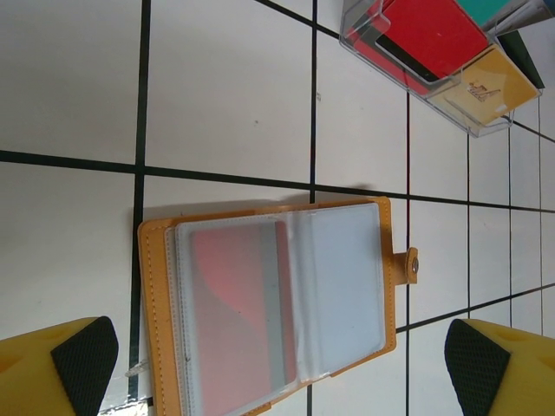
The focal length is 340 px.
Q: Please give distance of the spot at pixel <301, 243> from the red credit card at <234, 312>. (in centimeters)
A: 5.1 centimeters
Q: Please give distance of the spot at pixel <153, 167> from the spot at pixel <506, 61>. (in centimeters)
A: 26.5 centimeters
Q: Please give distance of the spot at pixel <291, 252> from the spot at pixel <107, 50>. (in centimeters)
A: 12.4 centimeters
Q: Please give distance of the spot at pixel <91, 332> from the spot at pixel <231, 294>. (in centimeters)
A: 8.2 centimeters
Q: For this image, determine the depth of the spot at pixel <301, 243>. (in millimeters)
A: 185 millimeters
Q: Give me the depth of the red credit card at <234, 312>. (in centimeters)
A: 16.1 centimeters
